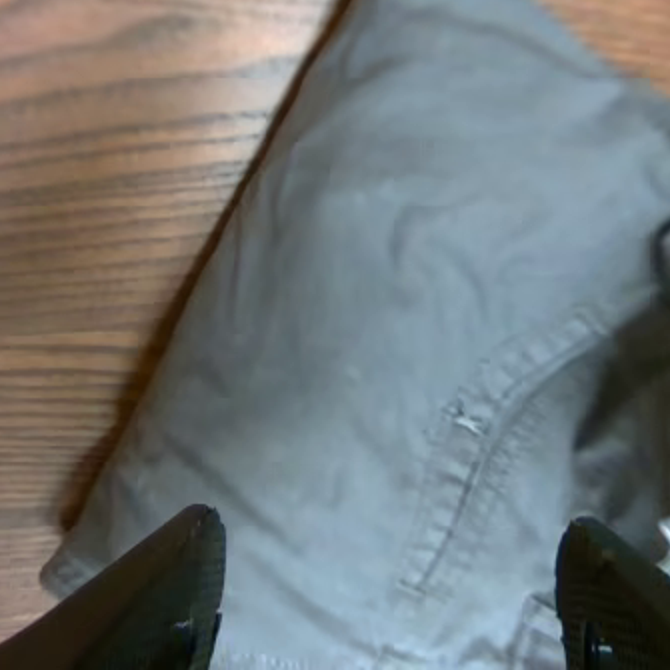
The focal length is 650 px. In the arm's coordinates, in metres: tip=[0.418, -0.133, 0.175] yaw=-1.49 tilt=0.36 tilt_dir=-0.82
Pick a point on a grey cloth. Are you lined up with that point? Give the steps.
Grey cloth: at (489, 353)
Going straight down, the gripper lands at: (277, 312)
Offset right in the image ≈ 0.083 m
Offset up in the image ≈ -0.021 m
Image right, in the arm's axes = (cos(yaw), sin(yaw)) = (cos(-1.49), sin(-1.49)) = (0.081, -0.997)
Image up, in the arm's axes = (-sin(yaw), cos(yaw)) = (0.997, 0.081)
Move = offset right × image right + offset up × image up = 0.083 × (0.081, -0.997) + (-0.021) × (0.997, 0.081) = (-0.014, -0.084) m
Target = tip + move = (0.418, -0.133) + (-0.014, -0.084) = (0.404, -0.217) m
Distance to move = √((-0.014)² + (-0.084)²) = 0.085 m
Lined up (within 0.02 m)? 0.085 ≥ 0.02, so no
